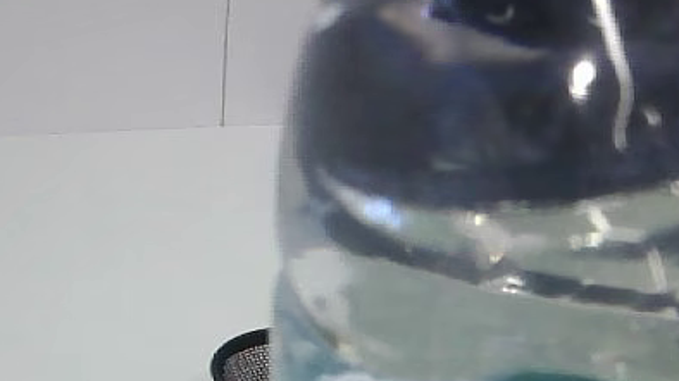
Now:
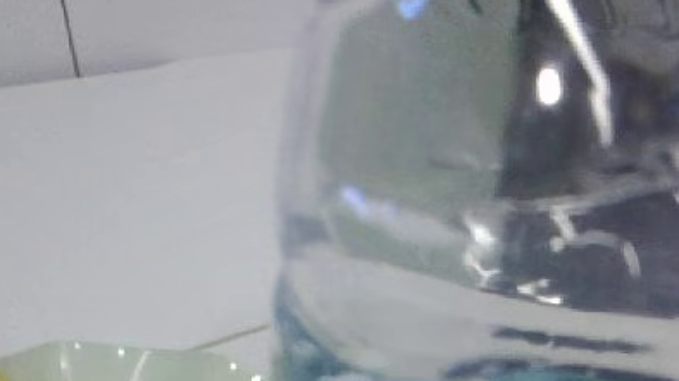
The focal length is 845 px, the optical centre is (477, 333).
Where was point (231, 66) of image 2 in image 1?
[38, 148]
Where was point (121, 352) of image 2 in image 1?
out of view
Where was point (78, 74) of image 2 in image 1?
out of view
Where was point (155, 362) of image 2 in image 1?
out of view
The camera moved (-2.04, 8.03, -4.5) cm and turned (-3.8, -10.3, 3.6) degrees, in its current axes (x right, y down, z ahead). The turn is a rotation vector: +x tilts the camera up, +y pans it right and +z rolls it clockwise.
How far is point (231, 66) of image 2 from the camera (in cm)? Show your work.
In image 1: (38, 148)
Lens distortion: small
With the camera's turn undone = (38, 148) rotated by (3.8, 10.3, -3.6) degrees = (200, 126)
Disparity in y = 126 - 66 = 60 px
Pixels from centre = 126 - 333 = -207 px
Depth = (focal length * move down - pixels from centre * move ahead) / disparity = (845 * 8.03 - (-207) * (-4.5)) / 60 = (6785.35 - 931.5) / 60 = 5853.85 / 60 = 97.6 cm
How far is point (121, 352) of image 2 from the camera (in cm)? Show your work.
In image 1: out of view, so can't triangulate
Depth ~ 37.2 cm
